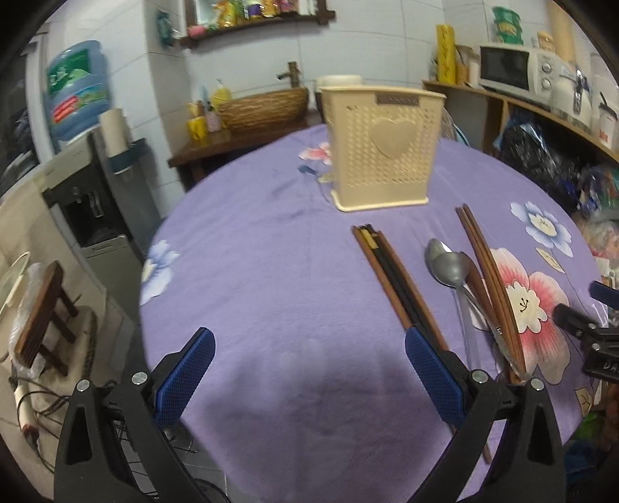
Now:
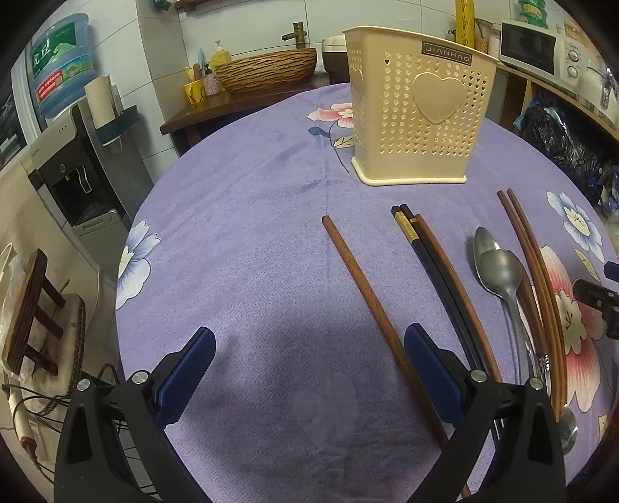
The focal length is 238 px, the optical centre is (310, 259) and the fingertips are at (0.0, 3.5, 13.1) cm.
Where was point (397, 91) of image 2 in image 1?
[359, 136]
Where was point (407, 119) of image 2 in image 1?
[369, 157]
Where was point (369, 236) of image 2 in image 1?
[340, 249]
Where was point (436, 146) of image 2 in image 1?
[396, 176]
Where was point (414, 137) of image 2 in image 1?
[376, 171]
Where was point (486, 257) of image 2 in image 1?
[439, 259]
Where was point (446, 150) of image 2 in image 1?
[405, 178]
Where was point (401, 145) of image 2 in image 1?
[366, 178]
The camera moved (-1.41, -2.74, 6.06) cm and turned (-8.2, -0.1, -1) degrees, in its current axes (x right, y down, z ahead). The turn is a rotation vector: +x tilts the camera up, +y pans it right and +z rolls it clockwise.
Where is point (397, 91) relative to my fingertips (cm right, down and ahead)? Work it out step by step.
Same point in image 1: (359, 136)
Lens distortion: too large to triangulate
Depth by eye ≈ 14.5 cm
Right of the camera ≈ 7.0 cm
Down from the camera ≈ -13.5 cm
Offset = (right, down, depth) - fingertips = (7.0, -13.5, 14.5) - (0.0, 3.5, 13.1) = (7.0, -17.0, 1.4) cm
If I closed now, would that point be between the fingertips? no
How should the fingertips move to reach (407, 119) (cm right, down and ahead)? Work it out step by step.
Same point in image 1: (369, 157)
Lens distortion: too large to triangulate
Depth by eye ≈ 16.8 cm
Right of the camera ≈ 8.5 cm
Down from the camera ≈ -12.2 cm
Offset = (right, down, depth) - fingertips = (8.5, -12.2, 16.8) - (0.0, 3.5, 13.1) = (8.5, -15.7, 3.7) cm
If I closed now, would that point be between the fingertips? no
